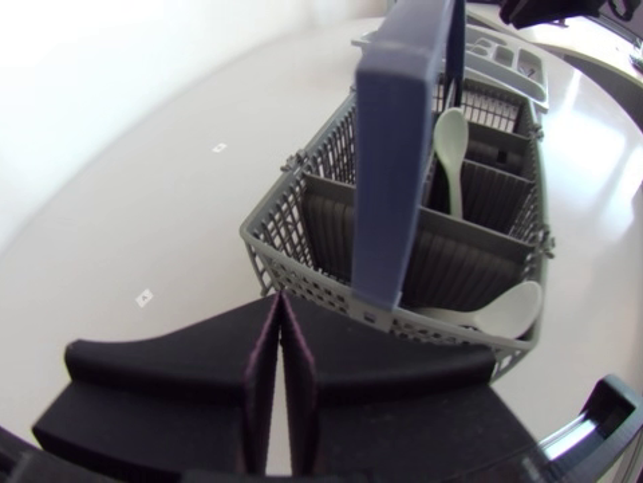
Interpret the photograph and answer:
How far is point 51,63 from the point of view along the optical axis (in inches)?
11.72

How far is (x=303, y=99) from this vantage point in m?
0.448

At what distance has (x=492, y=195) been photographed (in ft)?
0.556

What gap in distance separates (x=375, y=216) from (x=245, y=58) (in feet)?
2.346

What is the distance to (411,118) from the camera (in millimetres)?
63

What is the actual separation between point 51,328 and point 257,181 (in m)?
0.318

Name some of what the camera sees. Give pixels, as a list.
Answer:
- white plastic spoon (511, 307)

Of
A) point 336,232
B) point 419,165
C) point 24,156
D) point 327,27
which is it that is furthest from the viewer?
point 327,27

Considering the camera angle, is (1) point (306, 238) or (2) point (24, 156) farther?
(2) point (24, 156)

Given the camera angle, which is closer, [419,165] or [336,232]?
[419,165]

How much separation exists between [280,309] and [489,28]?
1182 mm

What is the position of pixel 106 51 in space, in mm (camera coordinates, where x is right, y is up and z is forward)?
(-391, 353, 377)

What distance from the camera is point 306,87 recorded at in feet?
1.549

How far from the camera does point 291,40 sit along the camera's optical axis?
657mm

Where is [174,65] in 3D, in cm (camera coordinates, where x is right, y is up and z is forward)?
(-30.5, 37.7, 51.4)

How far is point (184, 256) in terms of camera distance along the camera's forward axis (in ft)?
0.953

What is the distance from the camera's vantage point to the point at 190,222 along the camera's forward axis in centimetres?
31.8

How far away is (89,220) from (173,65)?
1.277 feet
